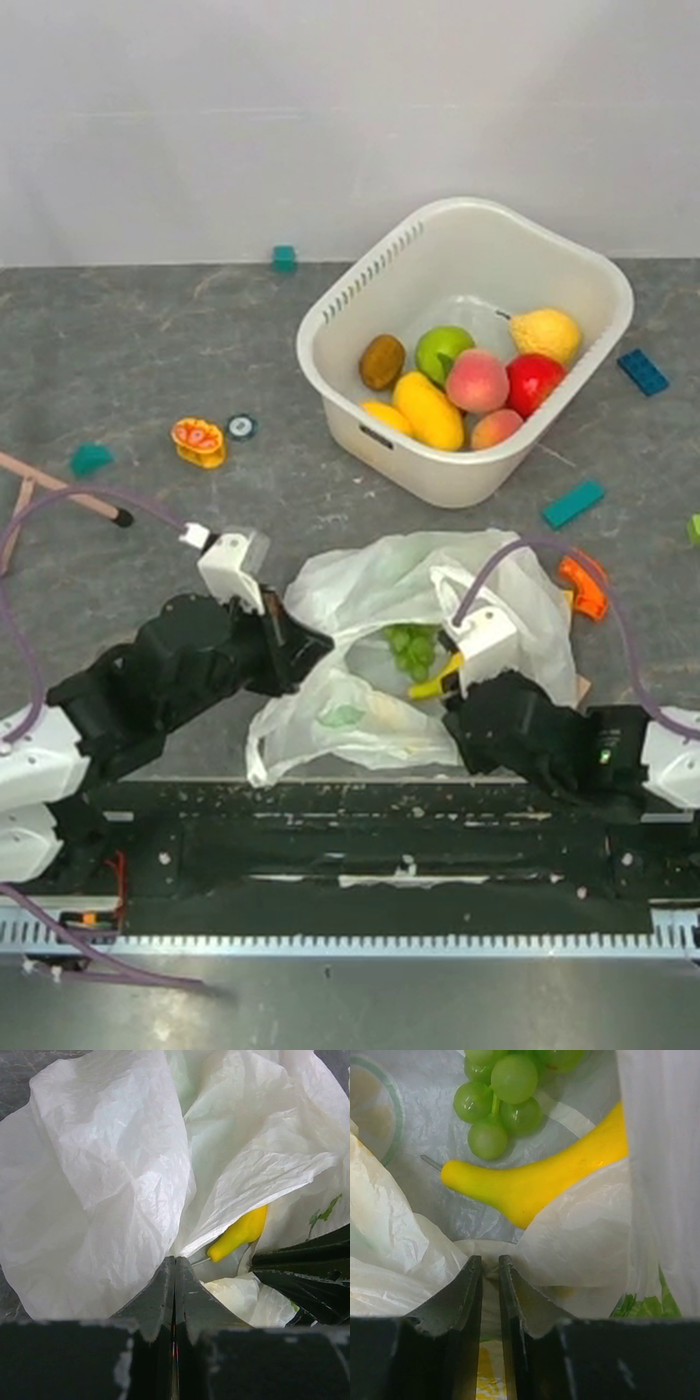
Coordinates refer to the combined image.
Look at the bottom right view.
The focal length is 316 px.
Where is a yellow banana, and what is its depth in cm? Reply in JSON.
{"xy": [536, 1182], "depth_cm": 13.5}
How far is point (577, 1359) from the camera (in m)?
0.031
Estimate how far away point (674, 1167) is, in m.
0.143
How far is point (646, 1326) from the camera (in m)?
0.033
